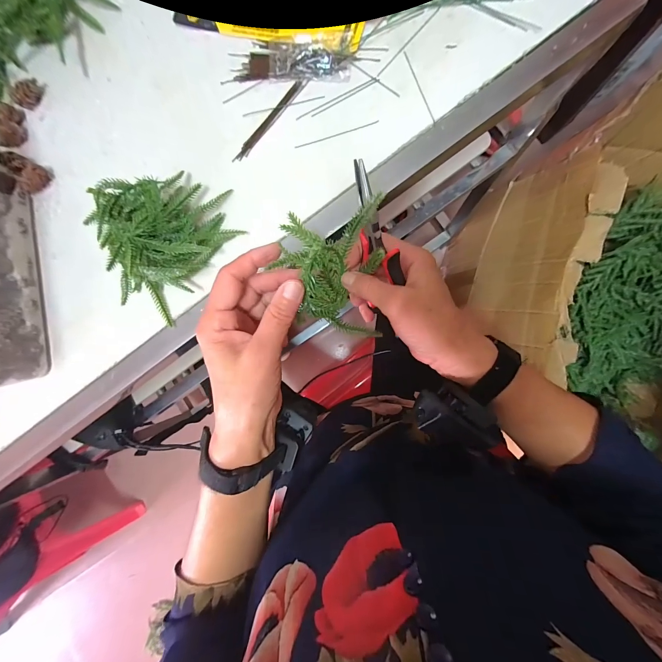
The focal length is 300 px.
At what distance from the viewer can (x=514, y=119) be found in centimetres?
48.7

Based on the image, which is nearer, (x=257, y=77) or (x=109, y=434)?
(x=257, y=77)

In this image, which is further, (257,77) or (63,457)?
(63,457)

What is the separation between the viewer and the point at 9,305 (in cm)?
33.1

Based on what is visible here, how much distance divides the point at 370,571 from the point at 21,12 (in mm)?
653

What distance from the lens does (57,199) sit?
0.366 m

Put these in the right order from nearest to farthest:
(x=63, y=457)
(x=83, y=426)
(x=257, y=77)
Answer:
(x=257, y=77) < (x=83, y=426) < (x=63, y=457)

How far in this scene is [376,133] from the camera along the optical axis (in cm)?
32.0

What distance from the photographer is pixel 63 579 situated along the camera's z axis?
1176 millimetres

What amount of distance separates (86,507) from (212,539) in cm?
130.1

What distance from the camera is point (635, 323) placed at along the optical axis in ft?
2.906

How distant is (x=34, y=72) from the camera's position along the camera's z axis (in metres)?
0.374

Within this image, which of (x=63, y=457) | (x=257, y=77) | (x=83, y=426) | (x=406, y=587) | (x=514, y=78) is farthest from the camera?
(x=63, y=457)

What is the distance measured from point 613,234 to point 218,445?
1142 millimetres

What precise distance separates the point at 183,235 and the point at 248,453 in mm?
239

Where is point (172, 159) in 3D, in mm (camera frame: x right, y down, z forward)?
(-184, -199, 348)

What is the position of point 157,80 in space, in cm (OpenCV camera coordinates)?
(-20.4, -29.4, 35.1)

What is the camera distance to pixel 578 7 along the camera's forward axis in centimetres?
29.4

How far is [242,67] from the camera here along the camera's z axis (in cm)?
33.7

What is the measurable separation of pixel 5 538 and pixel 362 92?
136.2 cm

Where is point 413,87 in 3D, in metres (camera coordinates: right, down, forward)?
(0.086, -0.254, 0.312)

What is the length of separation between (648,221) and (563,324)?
0.526 m

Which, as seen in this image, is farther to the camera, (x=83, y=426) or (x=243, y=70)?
(x=83, y=426)
